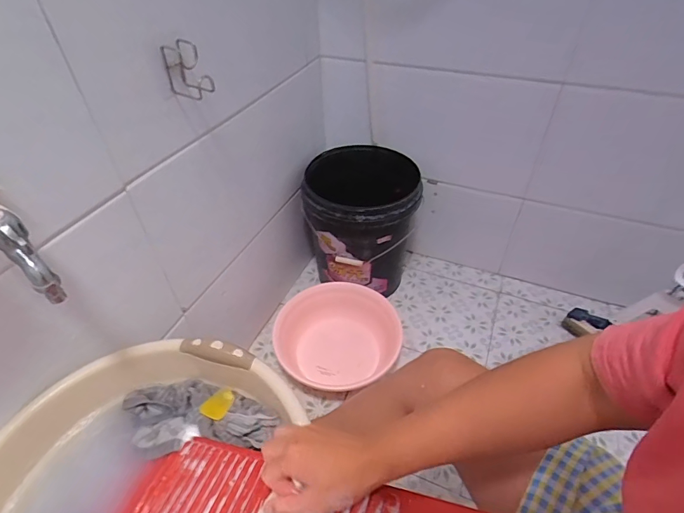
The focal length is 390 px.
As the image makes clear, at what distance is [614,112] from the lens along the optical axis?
0.85 meters

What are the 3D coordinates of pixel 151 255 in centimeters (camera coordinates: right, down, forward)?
(-33.5, -0.1, 69.4)

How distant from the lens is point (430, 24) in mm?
807

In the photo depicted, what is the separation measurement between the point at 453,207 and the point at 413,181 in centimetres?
16.2

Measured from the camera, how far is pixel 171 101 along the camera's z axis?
2.114 feet

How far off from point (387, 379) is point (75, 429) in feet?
1.56

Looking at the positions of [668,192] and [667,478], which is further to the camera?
[668,192]

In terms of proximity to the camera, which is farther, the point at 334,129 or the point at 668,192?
the point at 334,129

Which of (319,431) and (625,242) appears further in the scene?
(625,242)

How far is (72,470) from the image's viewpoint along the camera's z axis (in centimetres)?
53.6

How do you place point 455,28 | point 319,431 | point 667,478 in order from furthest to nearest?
1. point 455,28
2. point 319,431
3. point 667,478

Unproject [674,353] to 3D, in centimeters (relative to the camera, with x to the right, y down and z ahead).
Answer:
(22.2, 6.5, 26.4)

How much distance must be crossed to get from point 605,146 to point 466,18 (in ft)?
1.52

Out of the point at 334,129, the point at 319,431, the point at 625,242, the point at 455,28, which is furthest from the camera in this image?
the point at 334,129

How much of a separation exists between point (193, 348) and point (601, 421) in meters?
0.51

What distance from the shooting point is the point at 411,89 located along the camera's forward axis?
107.4 centimetres

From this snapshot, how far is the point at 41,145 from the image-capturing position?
1.608 ft

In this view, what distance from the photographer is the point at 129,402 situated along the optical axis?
592mm

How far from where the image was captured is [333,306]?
1132 millimetres

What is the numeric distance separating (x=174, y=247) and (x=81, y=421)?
32.0cm

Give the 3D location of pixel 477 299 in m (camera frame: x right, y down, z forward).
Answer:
(0.419, 0.133, 1.217)

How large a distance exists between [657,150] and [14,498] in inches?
50.79

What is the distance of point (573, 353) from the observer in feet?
1.16
